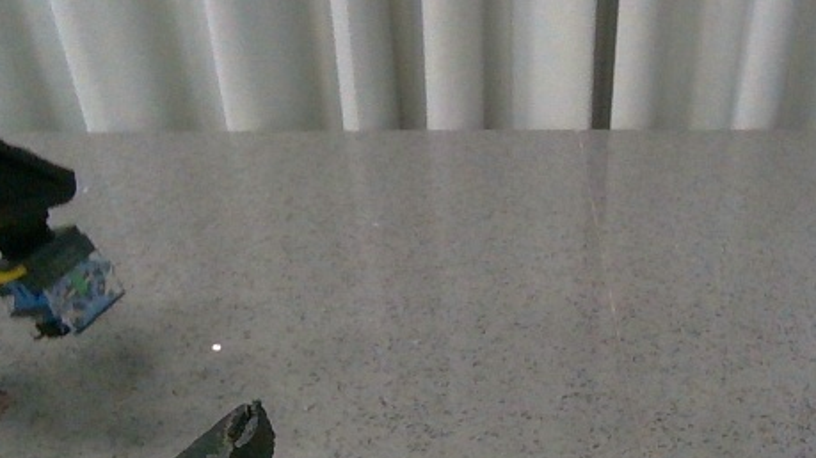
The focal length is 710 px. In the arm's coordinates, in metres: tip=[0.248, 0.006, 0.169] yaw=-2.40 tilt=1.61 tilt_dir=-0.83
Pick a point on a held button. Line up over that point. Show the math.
Held button: pixel (61, 283)
Where the gripper would land: below the image
Error right in the image ≈ -0.189 m
Error up in the image ≈ 0.183 m
Image right, in the arm's axes = (cos(yaw), sin(yaw)) = (cos(-2.40), sin(-2.40)) = (-0.737, -0.675)
Image up, in the arm's axes = (-sin(yaw), cos(yaw)) = (0.675, -0.737)
Move = error right × image right + error up × image up = -0.189 × (-0.737, -0.675) + 0.183 × (0.675, -0.737) = (0.263, -0.007) m
Goal = tip + move = (0.248, 0.006) + (0.263, -0.007) = (0.511, -0.001) m
Distance to move = √(0.263² + (-0.007)²) = 0.263 m
Lined up already (within 0.02 m)? 0.263 ≥ 0.02, so no
